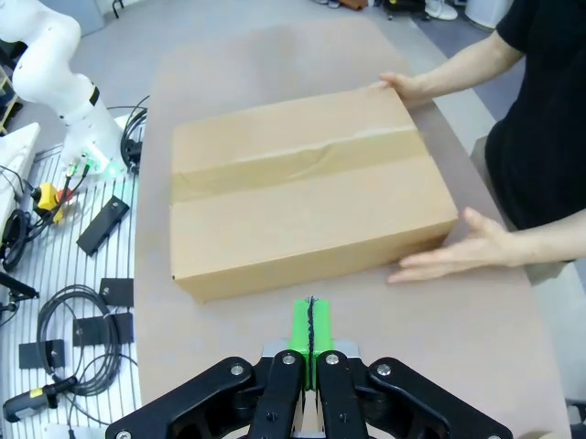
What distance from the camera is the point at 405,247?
1.343 ft

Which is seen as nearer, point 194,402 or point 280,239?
point 194,402

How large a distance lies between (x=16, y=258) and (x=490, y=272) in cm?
102.3

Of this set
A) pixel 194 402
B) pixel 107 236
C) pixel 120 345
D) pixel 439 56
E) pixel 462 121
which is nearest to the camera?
pixel 194 402

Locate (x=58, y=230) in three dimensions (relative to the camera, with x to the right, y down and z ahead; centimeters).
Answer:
(-60.6, 1.1, 70.0)

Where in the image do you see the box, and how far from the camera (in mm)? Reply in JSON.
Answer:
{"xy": [307, 201], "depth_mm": 383}

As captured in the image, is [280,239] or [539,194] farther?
[539,194]

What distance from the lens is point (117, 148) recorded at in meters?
0.763

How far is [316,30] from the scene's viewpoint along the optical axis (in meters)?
0.757

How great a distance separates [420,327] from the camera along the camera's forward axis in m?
0.409

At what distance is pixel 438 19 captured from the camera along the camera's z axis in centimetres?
237.8

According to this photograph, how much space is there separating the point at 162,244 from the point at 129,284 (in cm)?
19.5

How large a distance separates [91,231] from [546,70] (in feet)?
3.094

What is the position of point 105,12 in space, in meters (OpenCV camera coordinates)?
(-2.267, -2.587, 2.914)

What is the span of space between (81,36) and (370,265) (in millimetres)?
4181

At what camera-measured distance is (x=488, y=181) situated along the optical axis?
614 mm

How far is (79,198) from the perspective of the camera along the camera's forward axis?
74.0 centimetres

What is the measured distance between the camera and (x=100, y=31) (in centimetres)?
280.5
